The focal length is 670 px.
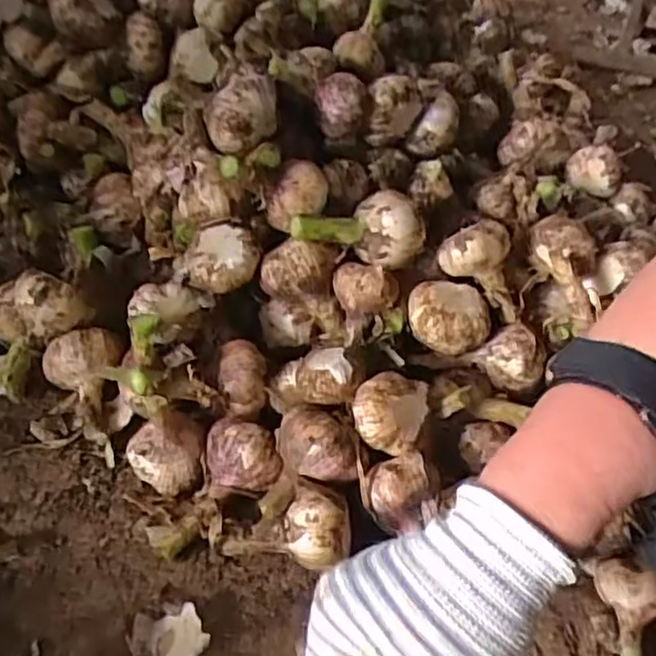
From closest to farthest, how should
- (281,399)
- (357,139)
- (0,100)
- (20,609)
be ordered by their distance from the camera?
(20,609) → (281,399) → (357,139) → (0,100)

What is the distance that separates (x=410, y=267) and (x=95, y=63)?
1.092ft

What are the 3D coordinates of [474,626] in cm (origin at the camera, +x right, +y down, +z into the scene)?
(5.1, 10.4, 23.3)

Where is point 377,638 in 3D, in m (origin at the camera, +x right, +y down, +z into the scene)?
(0.018, 0.110, 0.236)

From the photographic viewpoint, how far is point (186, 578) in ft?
1.340

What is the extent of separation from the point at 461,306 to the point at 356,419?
0.379 ft

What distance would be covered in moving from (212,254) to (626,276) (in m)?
0.305

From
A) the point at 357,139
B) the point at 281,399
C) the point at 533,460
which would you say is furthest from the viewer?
the point at 357,139

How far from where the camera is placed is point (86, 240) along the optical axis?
506 mm

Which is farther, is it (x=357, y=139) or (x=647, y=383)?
(x=357, y=139)

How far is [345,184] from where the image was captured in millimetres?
502

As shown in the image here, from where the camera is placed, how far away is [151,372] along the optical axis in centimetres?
44.6

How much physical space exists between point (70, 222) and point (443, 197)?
0.303 metres

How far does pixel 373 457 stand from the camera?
423 millimetres

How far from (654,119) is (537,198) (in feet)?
1.742

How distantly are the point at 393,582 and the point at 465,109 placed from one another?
0.473 metres

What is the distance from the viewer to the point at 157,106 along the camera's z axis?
512 mm

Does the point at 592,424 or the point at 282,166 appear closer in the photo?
the point at 592,424

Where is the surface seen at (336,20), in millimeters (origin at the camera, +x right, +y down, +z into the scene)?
(7, -286, 620)

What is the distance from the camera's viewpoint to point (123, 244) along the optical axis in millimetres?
571

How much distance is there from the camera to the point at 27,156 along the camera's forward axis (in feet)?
1.905

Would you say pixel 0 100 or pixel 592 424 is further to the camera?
pixel 0 100

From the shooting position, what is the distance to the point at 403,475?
41.0 centimetres
